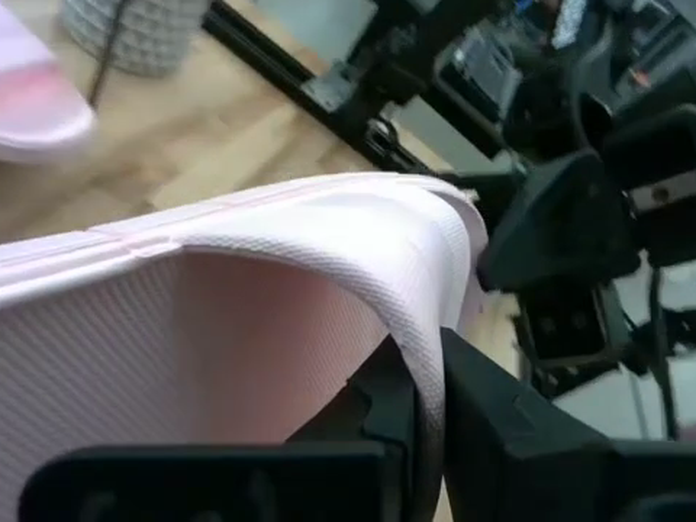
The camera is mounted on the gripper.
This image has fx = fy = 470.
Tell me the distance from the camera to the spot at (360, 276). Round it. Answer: approx. 0.08 m
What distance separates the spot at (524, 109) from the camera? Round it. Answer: approx. 0.34 m
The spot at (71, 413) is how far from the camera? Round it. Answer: approx. 0.11 m
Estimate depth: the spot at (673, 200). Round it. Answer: approx. 0.19 m
